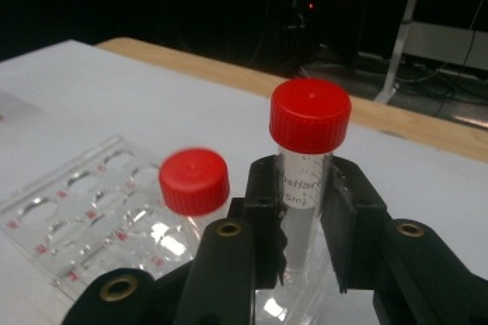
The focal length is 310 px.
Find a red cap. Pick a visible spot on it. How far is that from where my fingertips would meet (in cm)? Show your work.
Where the fingertips would meet: at (295, 184), depth ≈ 11.2 cm
Red cap: at (310, 107), depth ≈ 6.4 cm
Ahead = object depth − fingertip depth = 6.4 − 11.2 = -4.8 cm
Right of the fingertips ≈ -0.1 cm
Down from the fingertips ≈ -1.9 cm
Straight-line distance = √(ahead² + right² + down²) = √((-4.8)² + (-0.1)² + (-1.9)²) = 5.2 cm
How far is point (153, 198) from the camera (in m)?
0.16
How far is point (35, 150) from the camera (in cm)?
29.9
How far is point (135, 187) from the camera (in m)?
0.17
